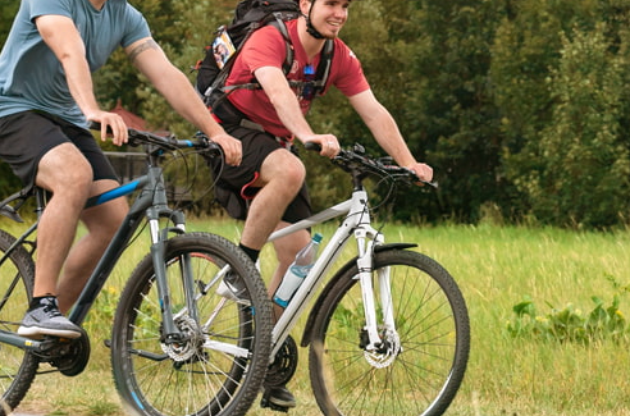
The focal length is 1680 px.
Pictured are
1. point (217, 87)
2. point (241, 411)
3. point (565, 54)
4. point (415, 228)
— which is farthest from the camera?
point (565, 54)

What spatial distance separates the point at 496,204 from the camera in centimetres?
4726

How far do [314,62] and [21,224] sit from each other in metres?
1.53

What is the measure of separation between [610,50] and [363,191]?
128 ft

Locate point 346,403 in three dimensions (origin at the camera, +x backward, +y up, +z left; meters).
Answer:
(-7.08, -0.82, -0.13)

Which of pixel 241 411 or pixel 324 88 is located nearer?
pixel 241 411

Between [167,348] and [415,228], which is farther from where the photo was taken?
[415,228]

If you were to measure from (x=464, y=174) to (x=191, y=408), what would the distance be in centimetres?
4304

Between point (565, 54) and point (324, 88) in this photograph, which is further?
point (565, 54)

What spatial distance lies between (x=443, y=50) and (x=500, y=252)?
1201 inches

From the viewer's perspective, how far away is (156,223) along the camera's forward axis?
6951mm

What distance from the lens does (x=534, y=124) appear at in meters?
46.0

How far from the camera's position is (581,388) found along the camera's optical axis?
9.07m

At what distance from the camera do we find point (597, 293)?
13346 mm

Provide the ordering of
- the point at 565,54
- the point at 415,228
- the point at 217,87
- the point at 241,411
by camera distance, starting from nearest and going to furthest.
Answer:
the point at 241,411
the point at 217,87
the point at 415,228
the point at 565,54

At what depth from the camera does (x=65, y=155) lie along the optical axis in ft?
22.7

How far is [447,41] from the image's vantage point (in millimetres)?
49175

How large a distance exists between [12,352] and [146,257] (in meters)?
0.96

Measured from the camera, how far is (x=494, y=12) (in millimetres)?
48555

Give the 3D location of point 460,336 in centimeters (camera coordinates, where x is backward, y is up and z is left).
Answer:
(-670, -51, -58)

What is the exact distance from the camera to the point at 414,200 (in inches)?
1904

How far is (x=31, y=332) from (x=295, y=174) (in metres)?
1.33

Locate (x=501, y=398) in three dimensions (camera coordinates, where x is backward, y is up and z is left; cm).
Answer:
(-905, -102, -100)
